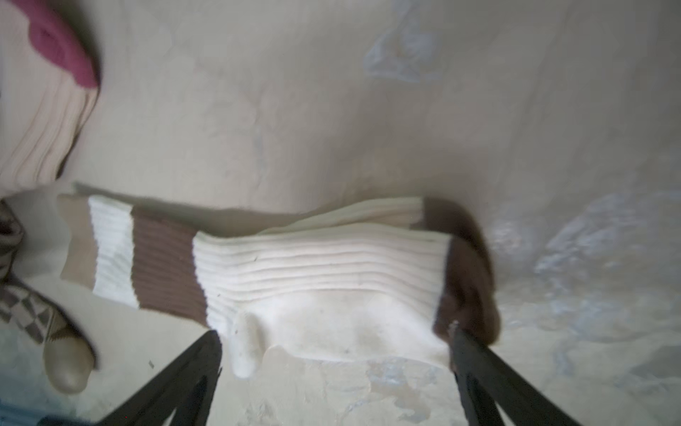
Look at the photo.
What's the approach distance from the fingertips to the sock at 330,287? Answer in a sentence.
The sock at 330,287 is 3.7cm ahead.

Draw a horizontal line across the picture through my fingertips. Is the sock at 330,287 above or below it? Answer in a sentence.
In the picture, the sock at 330,287 is above the fingertips.

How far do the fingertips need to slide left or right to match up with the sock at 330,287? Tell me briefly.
0.4cm left, approximately.

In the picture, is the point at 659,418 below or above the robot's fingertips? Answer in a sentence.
The point at 659,418 appears below the robot's fingertips in the picture.

